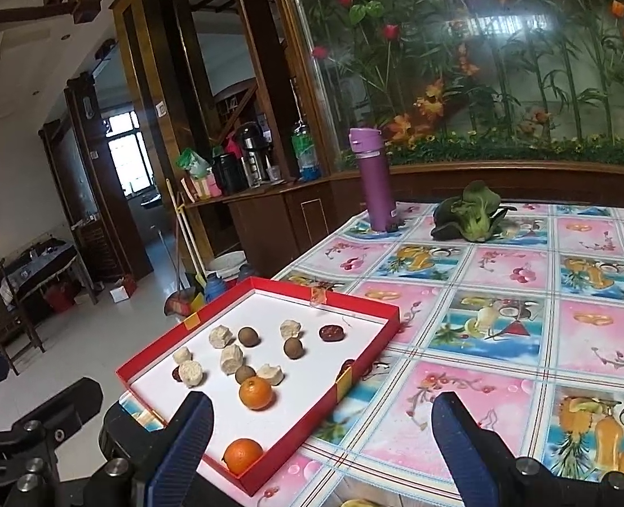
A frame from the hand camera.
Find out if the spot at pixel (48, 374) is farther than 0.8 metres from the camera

Yes.

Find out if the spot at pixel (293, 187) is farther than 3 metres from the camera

No.

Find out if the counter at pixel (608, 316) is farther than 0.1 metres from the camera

Yes.

